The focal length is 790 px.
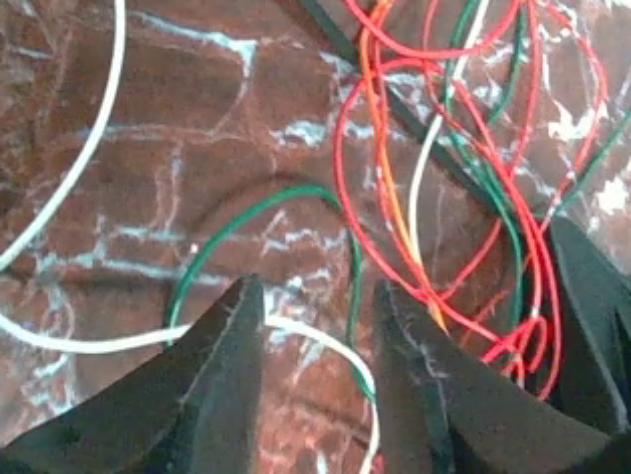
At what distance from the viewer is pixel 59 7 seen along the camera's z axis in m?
0.153

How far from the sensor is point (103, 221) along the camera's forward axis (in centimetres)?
16.7

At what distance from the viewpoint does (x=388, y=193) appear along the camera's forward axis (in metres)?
0.226

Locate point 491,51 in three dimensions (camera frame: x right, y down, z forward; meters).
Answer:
(0.057, -0.060, 0.250)

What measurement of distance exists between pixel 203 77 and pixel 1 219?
5.5 cm

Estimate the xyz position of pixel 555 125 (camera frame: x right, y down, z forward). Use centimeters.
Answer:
(8.7, -4.1, 28.3)

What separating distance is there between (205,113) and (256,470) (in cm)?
9.4

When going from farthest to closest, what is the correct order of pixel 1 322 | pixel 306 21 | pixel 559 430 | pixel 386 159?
pixel 386 159 → pixel 306 21 → pixel 1 322 → pixel 559 430

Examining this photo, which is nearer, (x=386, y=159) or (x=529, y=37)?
(x=386, y=159)

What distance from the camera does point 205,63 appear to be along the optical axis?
0.584 ft

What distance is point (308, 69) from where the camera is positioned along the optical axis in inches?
7.84

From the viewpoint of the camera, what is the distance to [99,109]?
6.39 inches

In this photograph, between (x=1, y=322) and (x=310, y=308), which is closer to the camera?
(x=1, y=322)

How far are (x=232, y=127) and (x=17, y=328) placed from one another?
0.066 metres

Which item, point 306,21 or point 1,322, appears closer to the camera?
point 1,322

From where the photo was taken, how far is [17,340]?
0.159 meters

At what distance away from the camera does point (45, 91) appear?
154 millimetres

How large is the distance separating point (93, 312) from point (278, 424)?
66 mm

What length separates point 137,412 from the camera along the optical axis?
0.275 ft

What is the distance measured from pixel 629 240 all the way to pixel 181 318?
22.6 centimetres

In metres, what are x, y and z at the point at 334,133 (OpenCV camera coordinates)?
(0.005, -0.028, 0.209)

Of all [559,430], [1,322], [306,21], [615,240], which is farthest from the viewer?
[615,240]

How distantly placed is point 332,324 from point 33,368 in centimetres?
8.5
